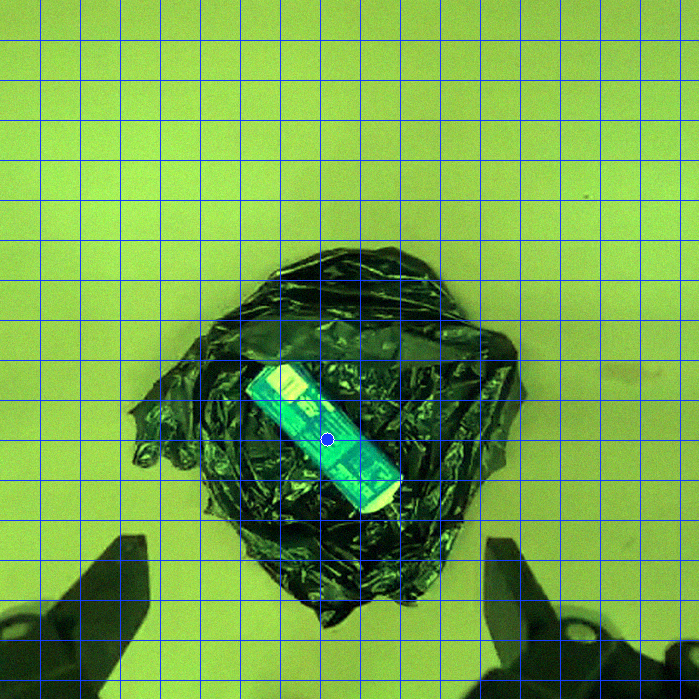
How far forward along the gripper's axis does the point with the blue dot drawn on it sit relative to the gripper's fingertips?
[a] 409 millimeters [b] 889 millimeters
a

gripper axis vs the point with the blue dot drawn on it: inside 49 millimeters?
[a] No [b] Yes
a

